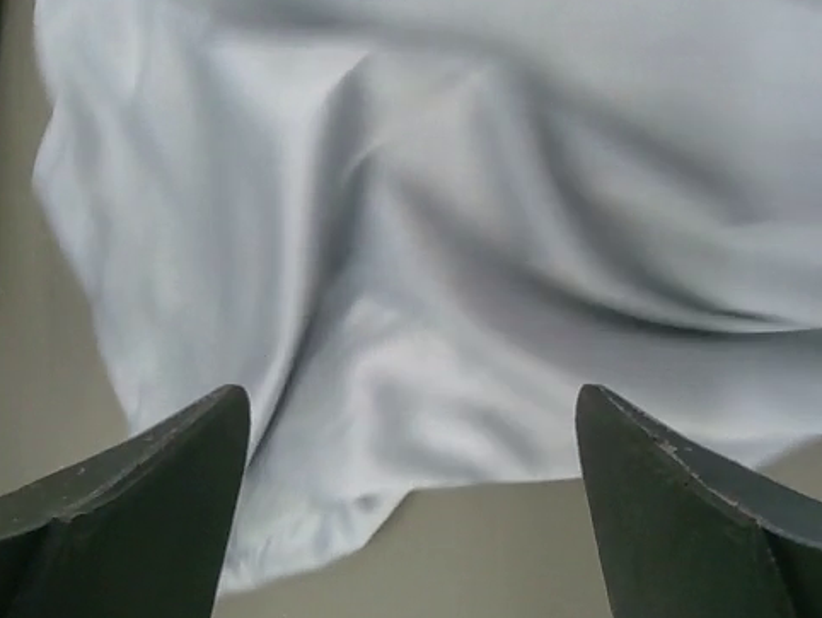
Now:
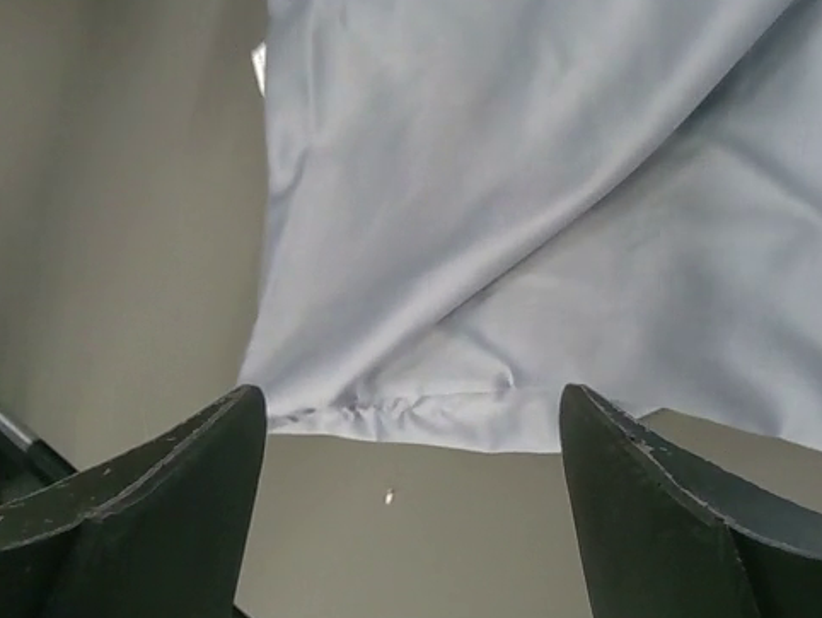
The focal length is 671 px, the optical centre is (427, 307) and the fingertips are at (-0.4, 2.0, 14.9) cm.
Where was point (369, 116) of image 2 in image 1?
[168, 347]
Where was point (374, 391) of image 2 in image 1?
[237, 547]
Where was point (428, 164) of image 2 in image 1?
[209, 366]
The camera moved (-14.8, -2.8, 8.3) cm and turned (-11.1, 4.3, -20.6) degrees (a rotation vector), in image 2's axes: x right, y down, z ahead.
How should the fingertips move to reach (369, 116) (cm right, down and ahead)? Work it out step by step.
Match in image 1: (168, 347)
Lens distortion: small
With the camera's turn undone = (168, 347) rotated by (11.1, -4.3, 20.6) degrees = (130, 110)
Disparity in x = 130 − 369 = -239 px
Pixels from centre = 130 − 427 = -297 px
Depth = (focal length × move right − pixels from centre × move ahead) ÷ disparity = (671 × (-14.8) − (-297) × 8.3) ÷ (-239) = (-9930.8 − (-2465.1)) ÷ (-239) = -7465.7 ÷ (-239) = 31.2 cm
Right of the camera = (x − centre x) × depth ÷ focal length = (369 − 427) × 31.2 ÷ 671 = -2.7 cm
Down from the camera = (y − centre y) × depth ÷ focal length = (116 − 307) × 31.2 ÷ 671 = -8.9 cm
Offset = (right, down, depth) − fingertips = (-2.7, -8.9, 31.2) − (-0.4, 2.0, 14.9) = (-2.3, -10.9, 16.3) cm
Between the fingers? no
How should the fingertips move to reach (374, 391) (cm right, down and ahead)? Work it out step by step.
Match in image 1: (237, 547)
Lens distortion: small
With the camera's turn undone = (237, 547) rotated by (11.1, -4.3, 20.6) degrees = (141, 327)
Disparity in x = 141 − 374 = -233 px
Pixels from centre = 141 − 427 = -286 px
Depth = (focal length × move right − pixels from centre × move ahead) ÷ disparity = (671 × (-14.8) − (-286) × 8.3) ÷ (-233) = (-9930.8 − (-2373.8)) ÷ (-233) = -7557 ÷ (-233) = 32.4 cm
Right of the camera = (x − centre x) × depth ÷ focal length = (374 − 427) × 32.4 ÷ 671 = -2.6 cm
Down from the camera = (y − centre y) × depth ÷ focal length = (391 − 307) × 32.4 ÷ 671 = 4.1 cm
Offset = (right, down, depth) − fingertips = (-2.6, 4.1, 32.4) − (-0.4, 2.0, 14.9) = (-2.2, 2.1, 17.5) cm
Between the fingers? no
